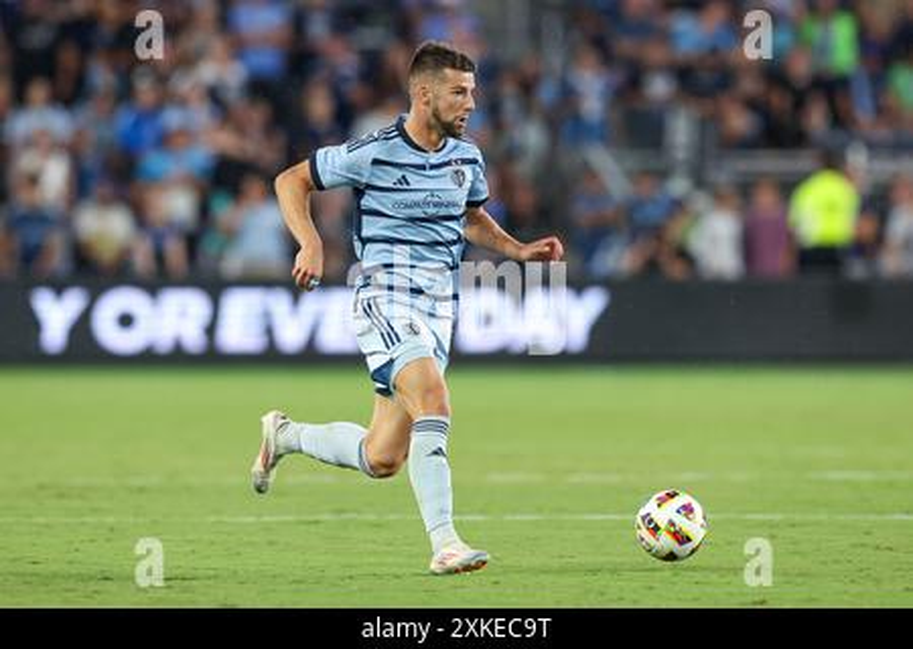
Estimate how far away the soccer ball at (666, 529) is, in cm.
915.6
